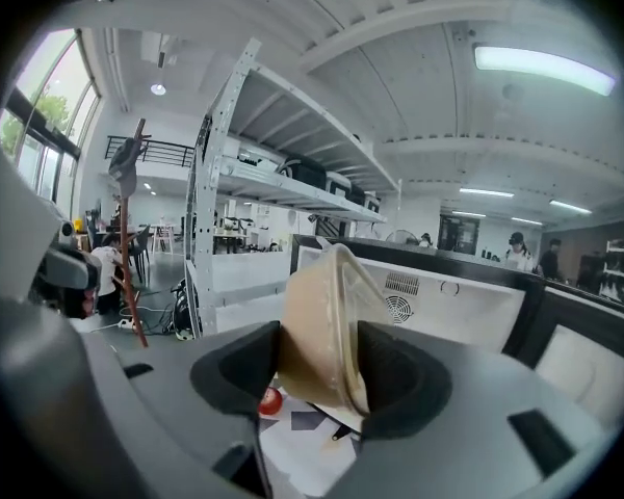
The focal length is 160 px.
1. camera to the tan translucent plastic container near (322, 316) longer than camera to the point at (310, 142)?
No
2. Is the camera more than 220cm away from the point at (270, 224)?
Yes
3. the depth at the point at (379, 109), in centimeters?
Approx. 149.5cm
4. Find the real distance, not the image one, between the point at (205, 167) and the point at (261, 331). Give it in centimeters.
Approx. 48.9cm
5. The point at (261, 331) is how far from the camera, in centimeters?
Approx. 8.1cm
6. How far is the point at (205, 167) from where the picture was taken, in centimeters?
Approx. 37.2cm
